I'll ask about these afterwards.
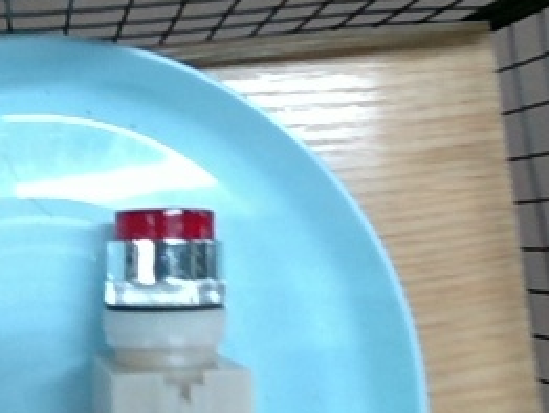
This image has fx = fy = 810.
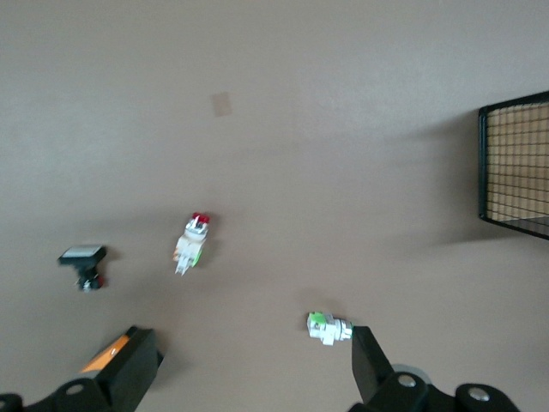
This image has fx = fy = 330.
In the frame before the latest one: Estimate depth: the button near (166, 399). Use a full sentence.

In camera coordinates, the button near (166, 399) has a depth of 188 millimetres.

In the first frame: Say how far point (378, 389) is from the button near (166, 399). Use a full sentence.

In the real scene, point (378, 389) and the button near (166, 399) are separated by 67 millimetres, point to point.

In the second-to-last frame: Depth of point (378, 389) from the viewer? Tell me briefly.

The camera's distance to point (378, 389) comes out to 229 millimetres.

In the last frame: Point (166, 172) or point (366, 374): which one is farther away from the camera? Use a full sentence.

Of point (166, 172) and point (366, 374), the one farther from the camera is point (166, 172).

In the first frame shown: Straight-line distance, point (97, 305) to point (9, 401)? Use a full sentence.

In the real scene, point (97, 305) and point (9, 401) are separated by 35 millimetres, point to point.

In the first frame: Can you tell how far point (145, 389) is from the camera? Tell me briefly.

Point (145, 389) has a depth from the camera of 187 millimetres.

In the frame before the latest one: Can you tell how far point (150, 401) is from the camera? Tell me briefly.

Looking through the camera, point (150, 401) is about 187 millimetres away.

